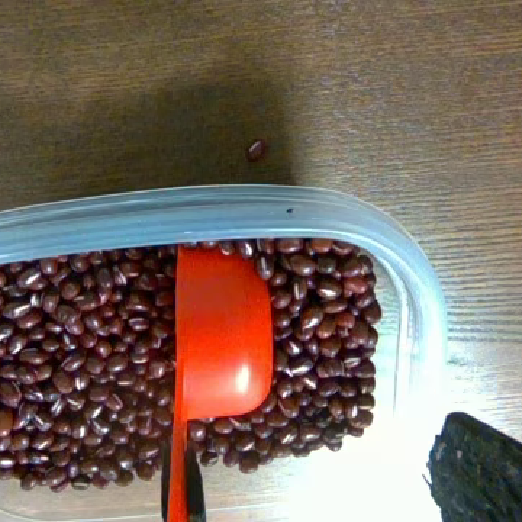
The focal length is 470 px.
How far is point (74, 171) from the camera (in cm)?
18.1
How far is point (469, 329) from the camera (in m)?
0.213
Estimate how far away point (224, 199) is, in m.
0.115
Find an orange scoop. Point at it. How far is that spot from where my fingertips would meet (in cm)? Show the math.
Where the fingertips would meet: pixel (213, 432), depth ≈ 9.5 cm
Orange scoop: pixel (224, 299), depth ≈ 13.8 cm
Ahead = object depth - fingertip depth = 13.8 - 9.5 = 4.3 cm
Right of the fingertips ≈ 0.3 cm
Down from the fingertips ≈ -2.3 cm
Total distance = √(ahead² + right² + down²) = √(4.3² + 0.3² + (-2.3)²) = 4.9 cm
